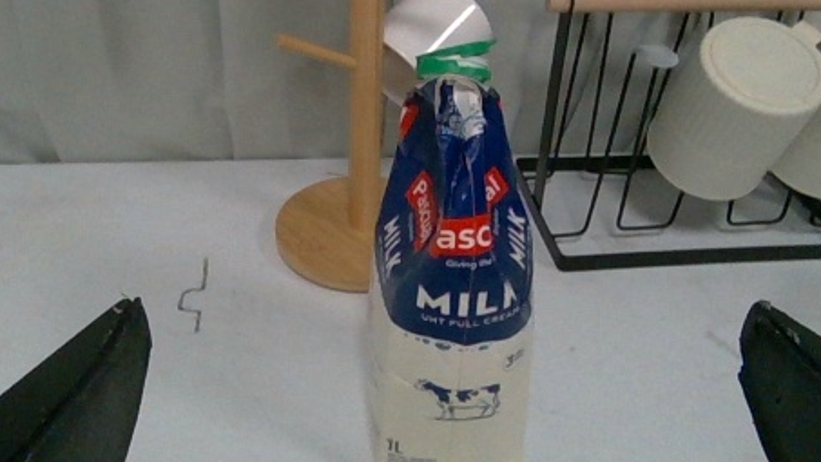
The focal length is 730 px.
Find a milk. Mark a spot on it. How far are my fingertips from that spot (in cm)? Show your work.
Where the fingertips would meet: at (429, 306), depth ≈ 10.2 cm
Milk: at (452, 305), depth ≈ 27.8 cm
Ahead = object depth - fingertip depth = 27.8 - 10.2 = 17.6 cm
Right of the fingertips ≈ 2.4 cm
Down from the fingertips ≈ 3.7 cm
Total distance = √(ahead² + right² + down²) = √(17.6² + 2.4² + 3.7²) = 18.1 cm
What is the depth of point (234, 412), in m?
0.40
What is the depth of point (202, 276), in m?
0.49
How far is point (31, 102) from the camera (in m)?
0.57
